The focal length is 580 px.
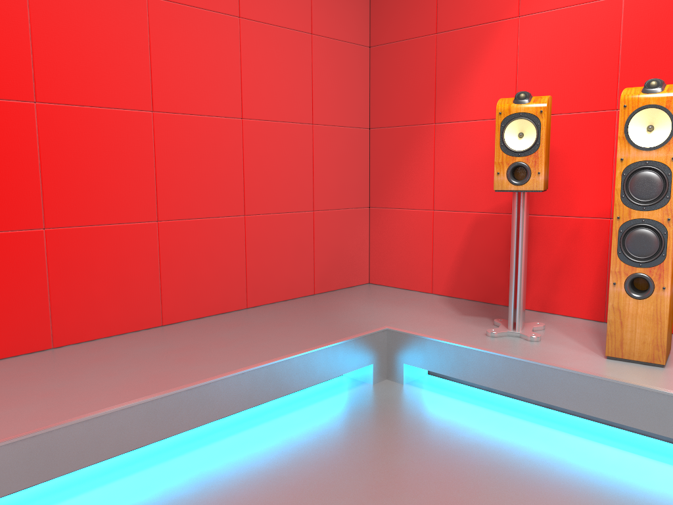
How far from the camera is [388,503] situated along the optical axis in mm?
1722

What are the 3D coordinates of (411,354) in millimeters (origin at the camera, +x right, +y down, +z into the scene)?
(338, 461, 2644)

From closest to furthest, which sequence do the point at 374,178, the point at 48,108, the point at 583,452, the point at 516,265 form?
the point at 583,452 < the point at 48,108 < the point at 516,265 < the point at 374,178

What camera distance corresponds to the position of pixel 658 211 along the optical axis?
210 centimetres

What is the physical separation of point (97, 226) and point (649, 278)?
2.22 metres

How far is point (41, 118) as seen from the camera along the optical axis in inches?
91.1

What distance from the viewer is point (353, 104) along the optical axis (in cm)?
359

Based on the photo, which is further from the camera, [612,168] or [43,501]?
[612,168]

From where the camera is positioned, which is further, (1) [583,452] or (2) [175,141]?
(2) [175,141]

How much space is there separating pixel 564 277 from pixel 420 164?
3.47 ft

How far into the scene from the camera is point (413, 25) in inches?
134

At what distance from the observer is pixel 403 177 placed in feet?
11.7

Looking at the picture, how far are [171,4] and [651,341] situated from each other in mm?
2471

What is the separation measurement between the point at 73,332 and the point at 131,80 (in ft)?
3.67

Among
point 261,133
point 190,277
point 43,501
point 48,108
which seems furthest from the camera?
point 261,133

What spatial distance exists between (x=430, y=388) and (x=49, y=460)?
1.59m

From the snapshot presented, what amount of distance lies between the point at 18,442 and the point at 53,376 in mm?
518

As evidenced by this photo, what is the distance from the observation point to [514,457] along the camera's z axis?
1.99 metres

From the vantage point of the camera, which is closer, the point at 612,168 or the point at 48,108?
the point at 48,108

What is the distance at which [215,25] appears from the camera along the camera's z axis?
2.84 m

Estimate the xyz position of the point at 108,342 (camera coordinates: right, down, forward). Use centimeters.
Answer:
(-98, 39, 252)

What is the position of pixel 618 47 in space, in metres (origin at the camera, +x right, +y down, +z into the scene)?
(1.28, -0.93, 2.64)

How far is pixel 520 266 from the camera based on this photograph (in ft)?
8.33
